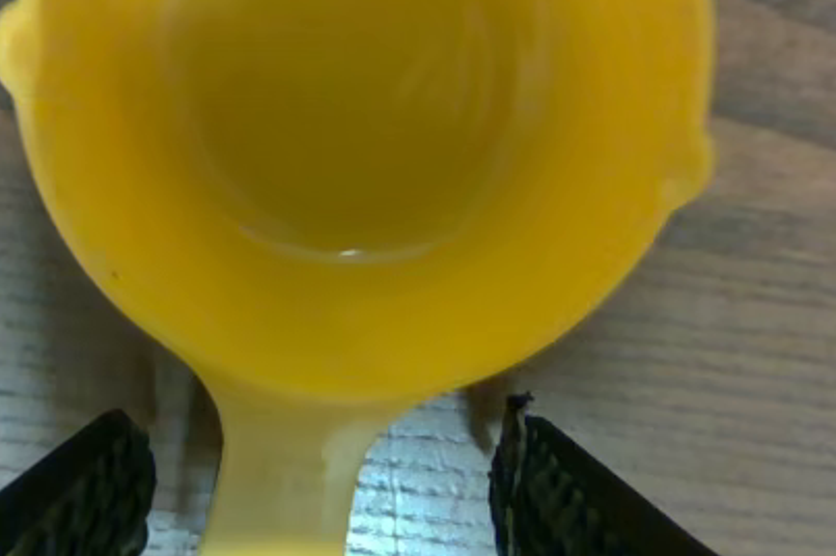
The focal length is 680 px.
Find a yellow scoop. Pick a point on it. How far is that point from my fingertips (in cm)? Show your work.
Where the fingertips would meet: pixel (320, 457), depth ≈ 9.5 cm
Yellow scoop: pixel (351, 48), depth ≈ 9.1 cm
Ahead = object depth - fingertip depth = 9.1 - 9.5 = -0.4 cm
Right of the fingertips ≈ 0.4 cm
Down from the fingertips ≈ -5.7 cm
Straight-line distance = sqrt(ahead^2 + right^2 + down^2) = sqrt((-0.4)^2 + 0.4^2 + (-5.7)^2) = 5.7 cm
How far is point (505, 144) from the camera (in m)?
0.09
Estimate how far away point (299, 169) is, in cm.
9.4
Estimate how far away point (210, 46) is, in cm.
8.9
